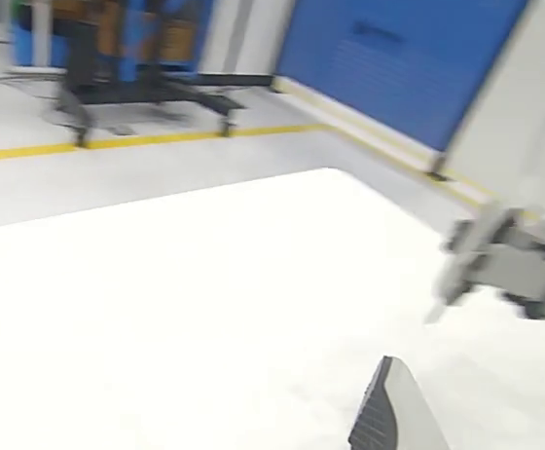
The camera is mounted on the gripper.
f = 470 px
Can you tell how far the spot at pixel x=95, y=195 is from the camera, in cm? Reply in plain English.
From the lens, the spot at pixel x=95, y=195 is about 193 cm away.
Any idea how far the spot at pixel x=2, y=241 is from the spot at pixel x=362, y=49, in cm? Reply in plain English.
In the real scene, the spot at pixel x=2, y=241 and the spot at pixel x=362, y=49 are separated by 343 cm, point to point.
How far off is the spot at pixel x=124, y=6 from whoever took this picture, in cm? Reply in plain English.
The spot at pixel x=124, y=6 is at a depth of 257 cm.
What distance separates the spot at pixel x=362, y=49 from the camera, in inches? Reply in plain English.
The spot at pixel x=362, y=49 appears at a camera distance of 141 in.
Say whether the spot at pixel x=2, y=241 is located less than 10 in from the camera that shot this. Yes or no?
no
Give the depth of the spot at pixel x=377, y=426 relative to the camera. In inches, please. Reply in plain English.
From the lens, the spot at pixel x=377, y=426 is about 4 in away.
